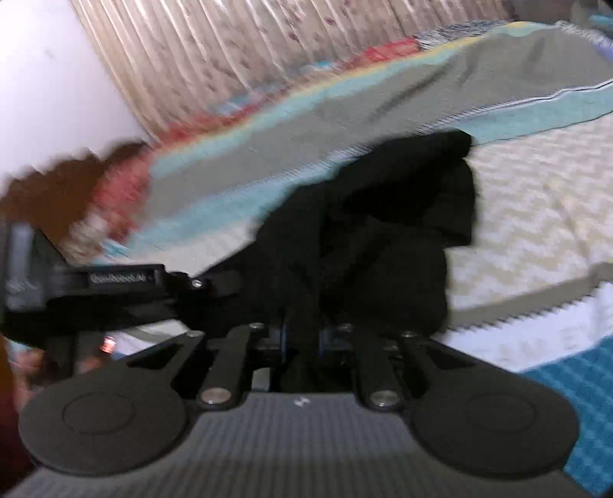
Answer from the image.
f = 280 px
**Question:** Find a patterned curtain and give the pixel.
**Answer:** (238,50)

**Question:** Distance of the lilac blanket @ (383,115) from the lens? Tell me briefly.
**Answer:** I can't see the lilac blanket here.

